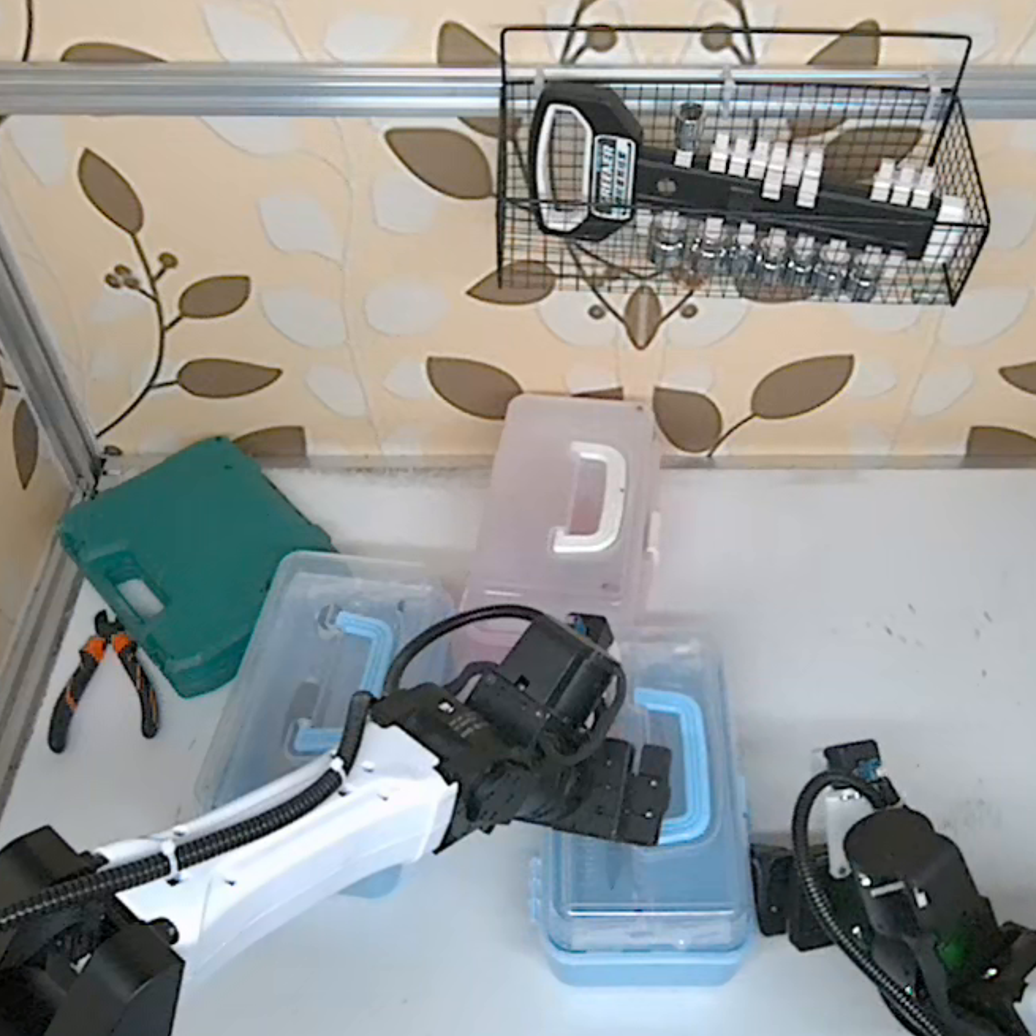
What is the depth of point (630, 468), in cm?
105.9
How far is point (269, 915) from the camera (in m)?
0.51
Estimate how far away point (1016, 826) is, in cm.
96.5
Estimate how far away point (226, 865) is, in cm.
49.6
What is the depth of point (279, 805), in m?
0.52
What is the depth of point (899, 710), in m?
1.08
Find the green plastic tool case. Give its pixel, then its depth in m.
(206, 532), 1.112 m
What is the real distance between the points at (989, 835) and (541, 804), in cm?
45.3
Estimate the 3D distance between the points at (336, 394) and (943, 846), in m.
0.77
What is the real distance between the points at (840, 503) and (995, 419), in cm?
18.3
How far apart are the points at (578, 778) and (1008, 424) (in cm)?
71.2
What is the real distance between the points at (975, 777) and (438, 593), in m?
0.48
